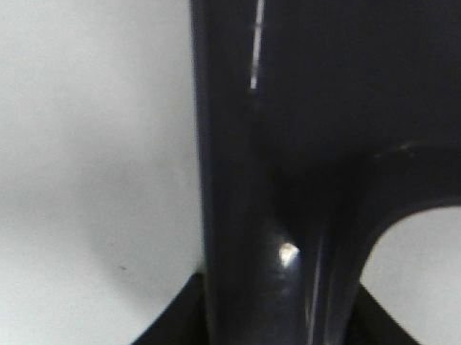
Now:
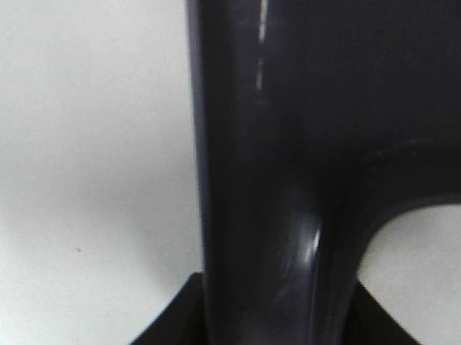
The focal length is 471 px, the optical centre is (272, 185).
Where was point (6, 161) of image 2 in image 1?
[48, 189]
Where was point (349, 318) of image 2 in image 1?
on the gripper
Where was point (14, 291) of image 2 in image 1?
[62, 317]
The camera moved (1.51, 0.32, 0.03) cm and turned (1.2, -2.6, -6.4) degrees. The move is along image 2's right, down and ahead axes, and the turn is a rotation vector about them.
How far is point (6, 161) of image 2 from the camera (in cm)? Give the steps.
Same point in image 1: (48, 189)
Lens distortion: small
Without the rotation = (48, 189) rotated by (-1.2, 2.6, 6.4) degrees = (74, 175)
Shift in x = 74 - 6 = 68 px
Pixels from centre = 74 - 272 = -198 px
Depth = (focal length · move right - pixels from centre · move ahead) / shift = (471 · 1.51 - (-198) · 0.03) / 68 = (711.21 - (-5.94)) / 68 = 717.15 / 68 = 10.5 cm
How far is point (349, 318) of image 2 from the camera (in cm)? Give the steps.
Same point in image 1: it moves with the camera, so can't triangulate
Depth ≈ 9.7 cm
